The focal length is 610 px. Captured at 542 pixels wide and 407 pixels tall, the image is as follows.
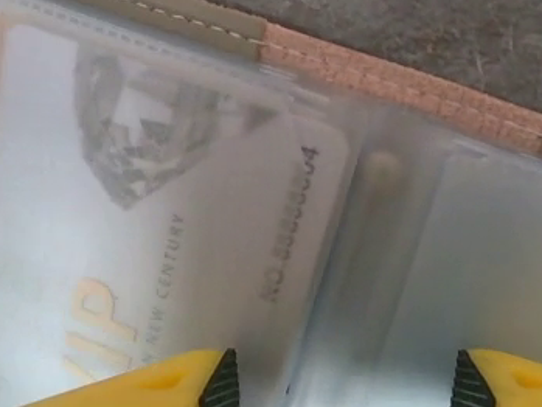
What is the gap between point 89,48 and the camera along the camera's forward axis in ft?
0.326

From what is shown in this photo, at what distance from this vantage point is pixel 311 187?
0.092m

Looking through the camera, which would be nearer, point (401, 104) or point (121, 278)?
point (401, 104)

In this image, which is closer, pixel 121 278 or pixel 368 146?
pixel 368 146

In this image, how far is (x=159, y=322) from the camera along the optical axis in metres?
0.109

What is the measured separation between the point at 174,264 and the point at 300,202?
25mm

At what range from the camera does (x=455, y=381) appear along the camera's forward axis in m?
0.094

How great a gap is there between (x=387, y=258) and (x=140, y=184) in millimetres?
42

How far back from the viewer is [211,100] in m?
0.094

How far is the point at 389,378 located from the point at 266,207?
0.109ft

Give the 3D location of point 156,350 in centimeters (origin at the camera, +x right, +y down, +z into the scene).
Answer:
(-2.0, 2.5, 11.1)

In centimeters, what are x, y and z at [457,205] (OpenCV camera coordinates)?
(2.7, 0.0, 8.6)

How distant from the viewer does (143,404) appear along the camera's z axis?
76 mm

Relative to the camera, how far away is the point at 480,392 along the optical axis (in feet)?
0.259

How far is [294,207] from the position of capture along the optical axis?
0.308 ft

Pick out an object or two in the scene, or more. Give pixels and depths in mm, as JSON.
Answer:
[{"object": "whitish credit card", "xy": [121, 230], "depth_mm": 106}]

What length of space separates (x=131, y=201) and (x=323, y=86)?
3.8 centimetres
